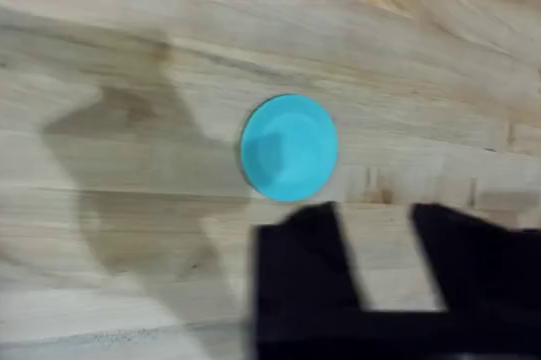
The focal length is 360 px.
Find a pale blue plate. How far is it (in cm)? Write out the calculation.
Location: (290, 138)
Opposite edges: (289, 95), (289, 201)
Size in the image = 201 - 95 = 106 px
True size ≈ 11.4 cm
Distance = focal length * true size / size in the image = 360 * 11.4 / 106 = 38.7 cm
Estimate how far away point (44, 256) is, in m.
0.314
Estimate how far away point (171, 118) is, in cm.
33.9
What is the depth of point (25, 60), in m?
0.284
